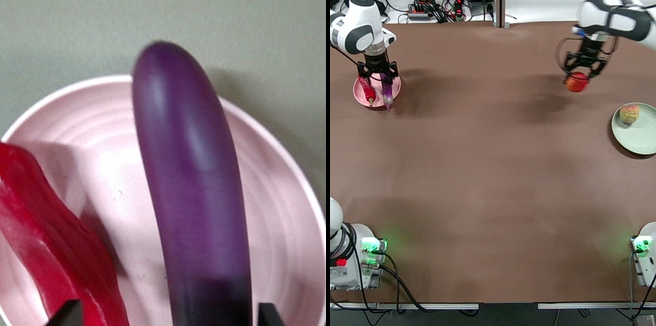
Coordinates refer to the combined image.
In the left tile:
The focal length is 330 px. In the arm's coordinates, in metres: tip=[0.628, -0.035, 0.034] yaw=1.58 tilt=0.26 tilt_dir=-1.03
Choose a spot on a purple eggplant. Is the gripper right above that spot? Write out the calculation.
Purple eggplant: at (192, 221)
Going straight down, the gripper lands at: (187, 288)
Offset right in the image ≈ 0.017 m
Offset up in the image ≈ 0.060 m
Image right, in the arm's axes = (cos(yaw), sin(yaw)) = (cos(1.58), sin(1.58)) = (-0.009, 1.000)
Image up, in the arm's axes = (-sin(yaw), cos(yaw)) = (-1.000, -0.009)
Move = offset right * image right + offset up * image up = 0.017 * (-0.009, 1.000) + 0.060 * (-1.000, -0.009) = (-0.060, 0.016) m
Goal = tip + move = (0.628, -0.035) + (-0.060, 0.016) = (0.568, -0.019) m
Length of the move = sqrt((-0.060)^2 + 0.016^2) = 0.062 m
Lined up (within 0.02 m)? 0.062 >= 0.02, so no
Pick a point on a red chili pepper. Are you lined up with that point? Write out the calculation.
Red chili pepper: at (56, 248)
Going straight down, the gripper lands at: (187, 288)
Offset right in the image ≈ -0.058 m
Offset up in the image ≈ 0.038 m
Image right, in the arm's axes = (cos(yaw), sin(yaw)) = (cos(1.58), sin(1.58)) = (-0.009, 1.000)
Image up, in the arm's axes = (-sin(yaw), cos(yaw)) = (-1.000, -0.009)
Move = offset right * image right + offset up * image up = -0.058 * (-0.009, 1.000) + 0.038 * (-1.000, -0.009) = (-0.037, -0.058) m
Goal = tip + move = (0.628, -0.035) + (-0.037, -0.058) = (0.591, -0.093) m
Length of the move = sqrt((-0.037)^2 + (-0.058)^2) = 0.069 m
Lined up (within 0.02 m)? 0.069 >= 0.02, so no
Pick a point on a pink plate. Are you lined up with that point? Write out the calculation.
Pink plate: at (287, 221)
Going straight down, the gripper lands at: (187, 288)
Offset right in the image ≈ 0.054 m
Offset up in the image ≈ 0.050 m
Image right, in the arm's axes = (cos(yaw), sin(yaw)) = (cos(1.58), sin(1.58)) = (-0.009, 1.000)
Image up, in the arm's axes = (-sin(yaw), cos(yaw)) = (-1.000, -0.009)
Move = offset right * image right + offset up * image up = 0.054 * (-0.009, 1.000) + 0.050 * (-1.000, -0.009) = (-0.050, 0.054) m
Goal = tip + move = (0.628, -0.035) + (-0.050, 0.054) = (0.578, 0.019) m
Length of the move = sqrt((-0.050)^2 + 0.054^2) = 0.074 m
Lined up (within 0.02 m)? 0.074 >= 0.02, so no
